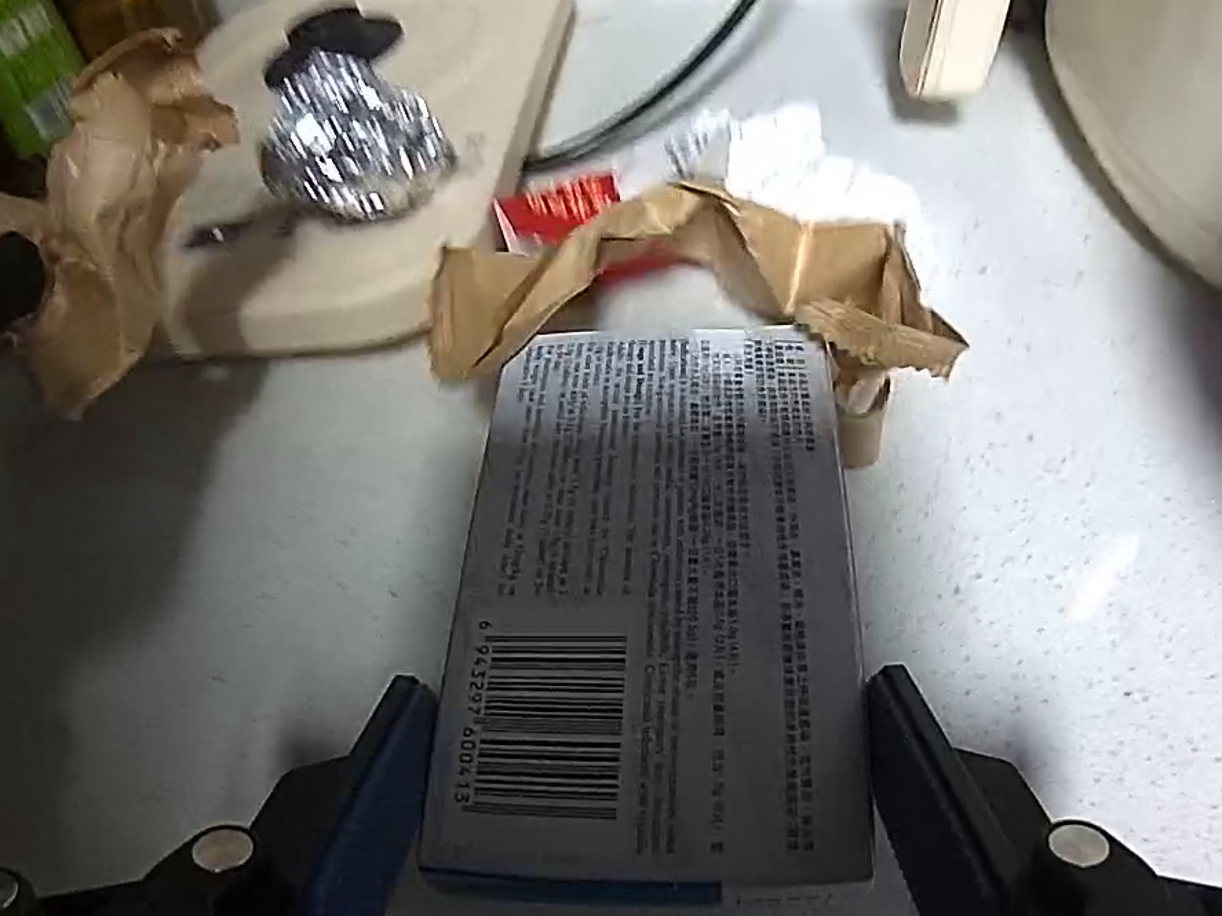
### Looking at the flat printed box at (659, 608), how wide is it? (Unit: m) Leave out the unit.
0.062

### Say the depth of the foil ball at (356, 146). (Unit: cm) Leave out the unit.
17.9

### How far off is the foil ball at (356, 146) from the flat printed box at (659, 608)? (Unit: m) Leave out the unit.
0.129

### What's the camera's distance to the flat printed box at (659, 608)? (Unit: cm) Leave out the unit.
12.8

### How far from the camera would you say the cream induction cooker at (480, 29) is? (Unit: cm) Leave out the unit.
28.1

